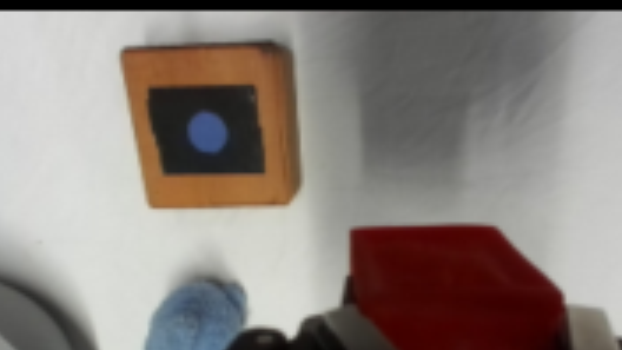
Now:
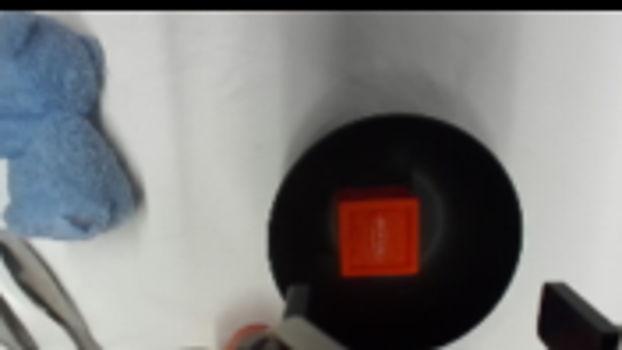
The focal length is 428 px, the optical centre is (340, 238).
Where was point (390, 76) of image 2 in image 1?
hidden
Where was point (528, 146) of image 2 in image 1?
out of view
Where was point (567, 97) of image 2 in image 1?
out of view
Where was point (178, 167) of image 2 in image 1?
out of view
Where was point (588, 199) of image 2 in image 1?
out of view
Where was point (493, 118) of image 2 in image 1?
out of view
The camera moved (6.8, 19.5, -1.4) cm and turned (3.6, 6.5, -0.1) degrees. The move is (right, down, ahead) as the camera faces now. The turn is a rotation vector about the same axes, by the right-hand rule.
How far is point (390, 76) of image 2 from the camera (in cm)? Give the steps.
Same point in image 1: hidden, so can't triangulate
Depth by eye ≈ 31.9 cm
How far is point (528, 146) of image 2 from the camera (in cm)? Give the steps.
Same point in image 1: out of view, so can't triangulate
Depth by eye ≈ 33.6 cm
